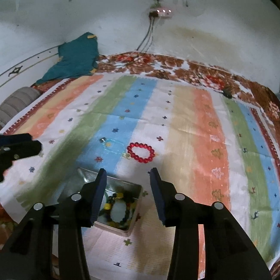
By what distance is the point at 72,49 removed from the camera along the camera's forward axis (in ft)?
2.797

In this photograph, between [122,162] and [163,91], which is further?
[163,91]

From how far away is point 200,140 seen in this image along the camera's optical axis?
0.393 metres

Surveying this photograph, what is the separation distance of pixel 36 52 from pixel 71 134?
40.45 inches

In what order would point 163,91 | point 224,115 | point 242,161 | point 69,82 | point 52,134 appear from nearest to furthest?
point 242,161 → point 52,134 → point 224,115 → point 163,91 → point 69,82

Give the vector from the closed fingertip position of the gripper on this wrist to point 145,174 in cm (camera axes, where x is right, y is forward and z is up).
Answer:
(2.3, 18.6, -4.8)

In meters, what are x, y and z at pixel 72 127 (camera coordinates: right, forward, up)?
(-0.234, 0.418, 0.044)

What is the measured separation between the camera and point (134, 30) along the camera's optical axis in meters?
0.767

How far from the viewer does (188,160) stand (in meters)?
0.344

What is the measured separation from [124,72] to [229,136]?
709 millimetres

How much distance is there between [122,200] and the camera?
10.32 inches

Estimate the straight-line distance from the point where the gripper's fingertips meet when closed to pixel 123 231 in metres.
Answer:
0.108

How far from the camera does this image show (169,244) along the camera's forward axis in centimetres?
19.6

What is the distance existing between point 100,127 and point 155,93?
0.313m

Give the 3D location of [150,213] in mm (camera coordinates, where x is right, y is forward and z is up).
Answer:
(24, 245, -153)

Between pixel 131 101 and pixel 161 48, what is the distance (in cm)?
65.2

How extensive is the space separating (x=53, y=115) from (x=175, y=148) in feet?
1.641

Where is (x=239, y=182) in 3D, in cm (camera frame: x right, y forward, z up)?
(29.2, 29.0, -12.1)

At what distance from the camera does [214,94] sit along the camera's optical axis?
0.632 m

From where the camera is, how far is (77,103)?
1.735ft

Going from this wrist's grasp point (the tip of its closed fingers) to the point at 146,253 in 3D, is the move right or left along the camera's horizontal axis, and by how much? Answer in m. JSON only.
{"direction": "right", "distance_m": 0.026}

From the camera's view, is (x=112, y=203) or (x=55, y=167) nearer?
(x=112, y=203)

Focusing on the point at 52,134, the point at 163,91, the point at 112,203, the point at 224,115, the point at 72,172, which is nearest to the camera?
the point at 112,203

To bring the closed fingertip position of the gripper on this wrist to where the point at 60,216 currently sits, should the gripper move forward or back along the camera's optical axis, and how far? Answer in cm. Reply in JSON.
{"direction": "back", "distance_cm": 7.3}

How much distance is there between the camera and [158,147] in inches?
14.58

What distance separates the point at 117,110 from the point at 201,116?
0.335m

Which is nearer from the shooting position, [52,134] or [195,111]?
[52,134]
